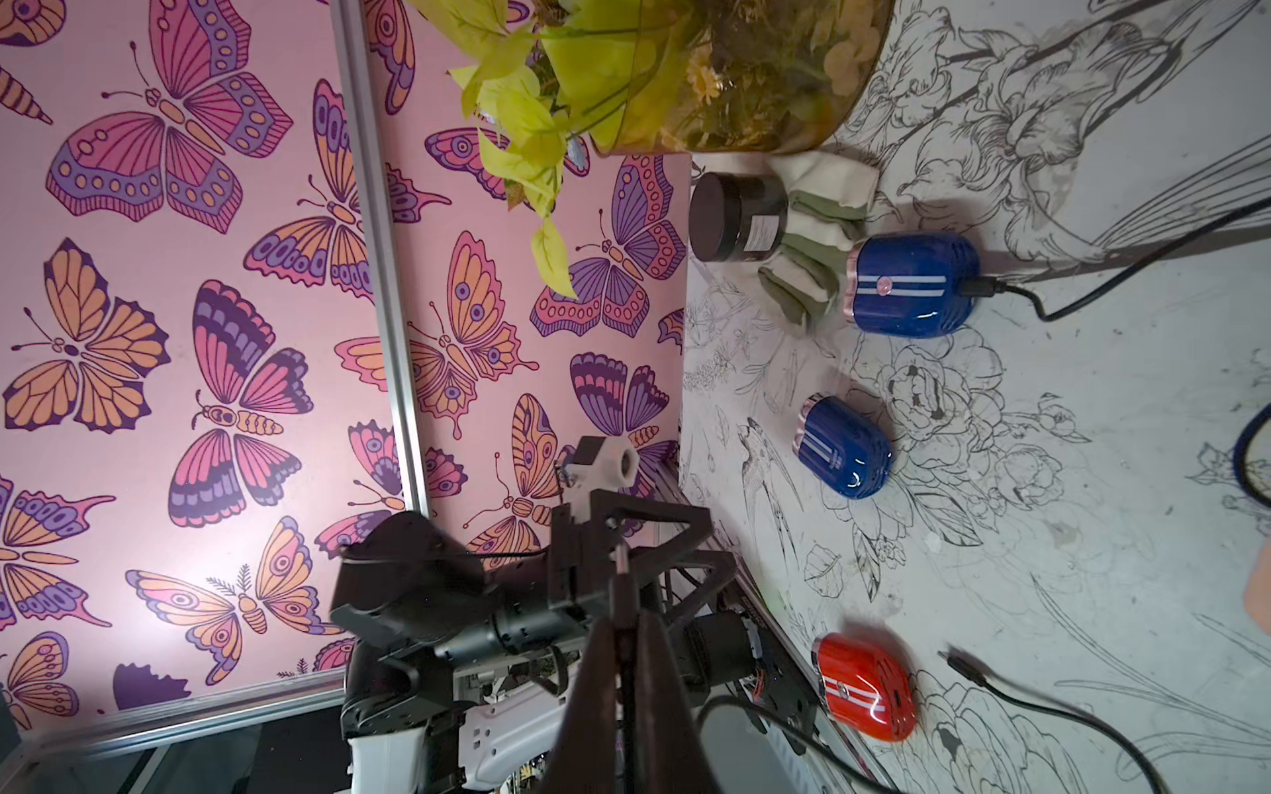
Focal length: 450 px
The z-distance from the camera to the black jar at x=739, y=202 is 36 cm.
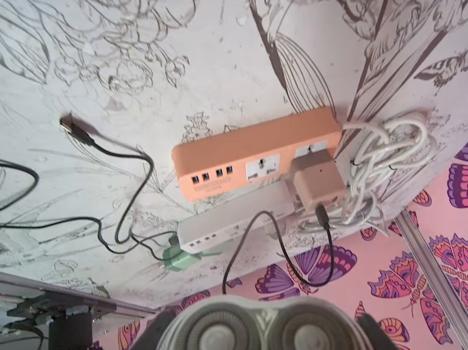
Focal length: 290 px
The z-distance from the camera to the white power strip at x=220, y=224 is 37 cm.
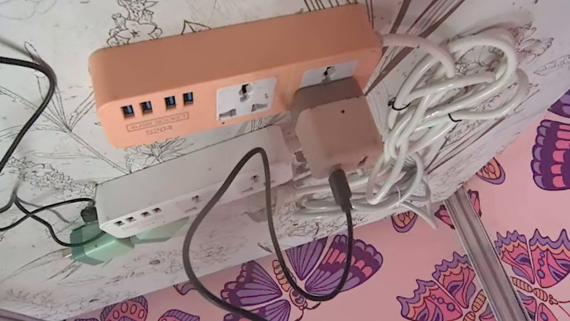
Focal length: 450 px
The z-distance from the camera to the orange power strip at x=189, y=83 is 23 cm.
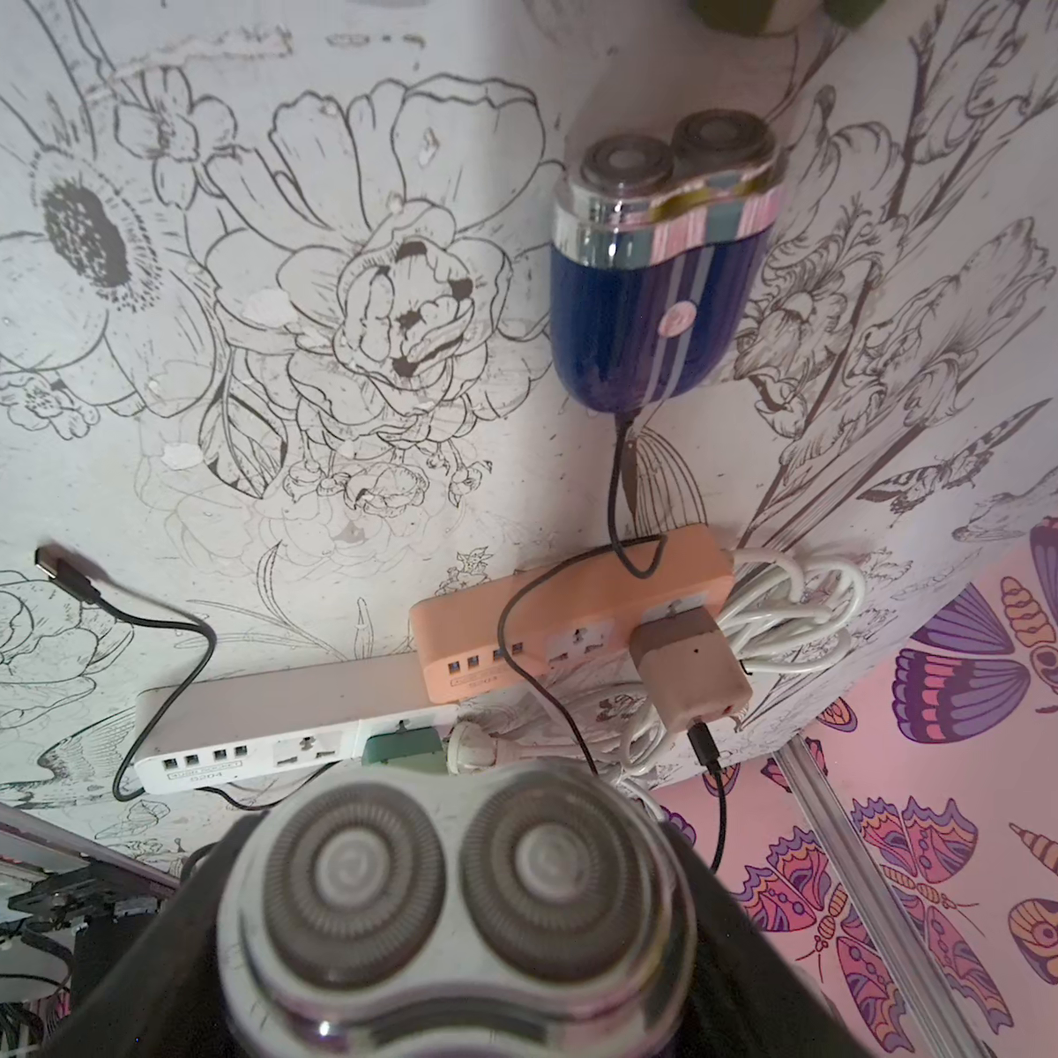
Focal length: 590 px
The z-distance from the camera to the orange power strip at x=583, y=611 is 28 cm.
